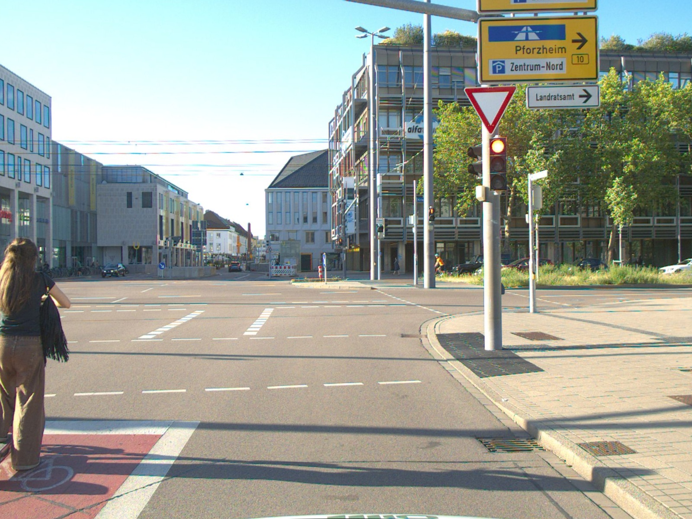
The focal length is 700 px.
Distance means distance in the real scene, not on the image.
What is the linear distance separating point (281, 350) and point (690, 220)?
69.5 metres

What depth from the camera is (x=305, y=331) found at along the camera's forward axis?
45.9 feet

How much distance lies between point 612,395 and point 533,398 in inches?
32.3

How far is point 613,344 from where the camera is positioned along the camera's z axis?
37.3 feet

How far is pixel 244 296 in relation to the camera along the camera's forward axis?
24889mm

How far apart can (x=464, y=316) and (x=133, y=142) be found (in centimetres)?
2150

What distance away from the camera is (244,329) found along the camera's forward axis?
1428 cm

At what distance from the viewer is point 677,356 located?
9716mm

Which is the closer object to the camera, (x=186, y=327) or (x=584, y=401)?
(x=584, y=401)

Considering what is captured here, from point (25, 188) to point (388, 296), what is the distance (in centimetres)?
6539

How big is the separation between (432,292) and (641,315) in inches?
420

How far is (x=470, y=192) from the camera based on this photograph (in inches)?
2627

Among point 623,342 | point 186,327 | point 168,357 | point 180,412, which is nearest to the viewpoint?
point 180,412

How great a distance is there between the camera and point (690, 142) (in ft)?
227

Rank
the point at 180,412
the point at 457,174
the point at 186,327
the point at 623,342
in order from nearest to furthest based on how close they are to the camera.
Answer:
the point at 180,412 → the point at 623,342 → the point at 186,327 → the point at 457,174

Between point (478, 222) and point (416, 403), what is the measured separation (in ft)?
202

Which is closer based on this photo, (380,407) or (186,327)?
(380,407)

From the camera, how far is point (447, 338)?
12.9 m

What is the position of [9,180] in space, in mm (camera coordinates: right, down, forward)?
(-35571, -7929, 73729)

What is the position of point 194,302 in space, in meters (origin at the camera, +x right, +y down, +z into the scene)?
(-4.97, 1.32, 22.85)

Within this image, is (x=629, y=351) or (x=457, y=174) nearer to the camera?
(x=629, y=351)

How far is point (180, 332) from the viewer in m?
13.8

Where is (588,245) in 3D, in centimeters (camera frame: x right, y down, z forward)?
(2524, -138, 7256)
